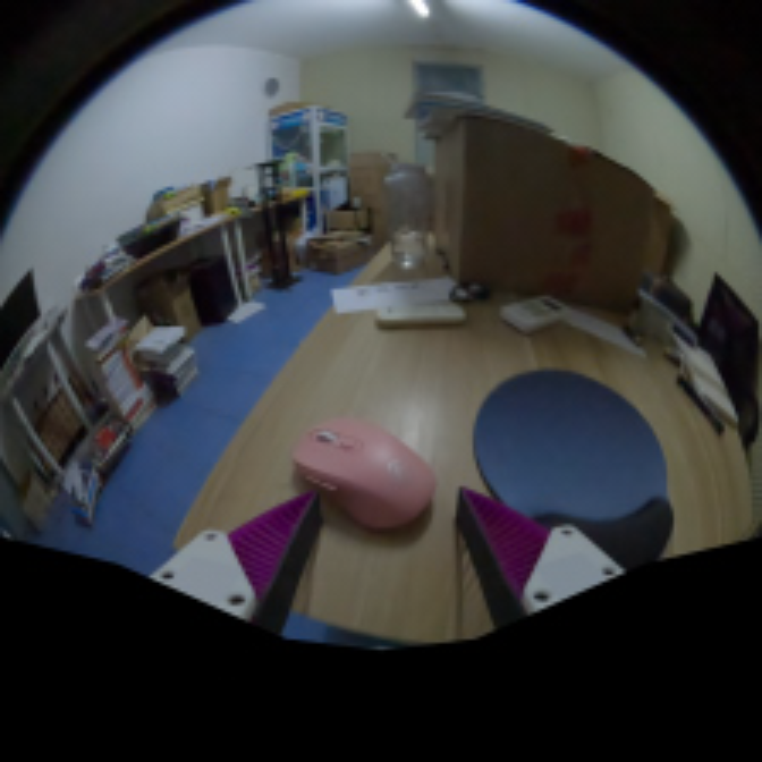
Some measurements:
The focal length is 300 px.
the pink mouse located at [362, 471]_width (cm)	6.1
